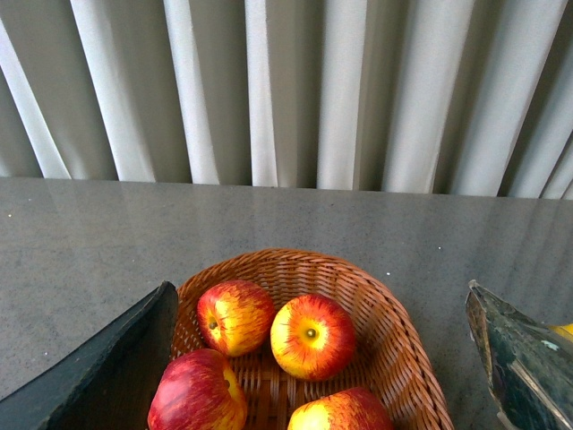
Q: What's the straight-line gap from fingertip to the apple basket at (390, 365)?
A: About 24.0 centimeters
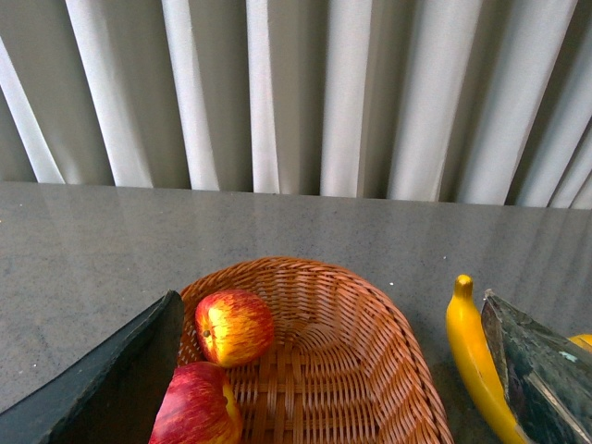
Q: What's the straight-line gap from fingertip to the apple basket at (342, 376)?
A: About 26.6 centimeters
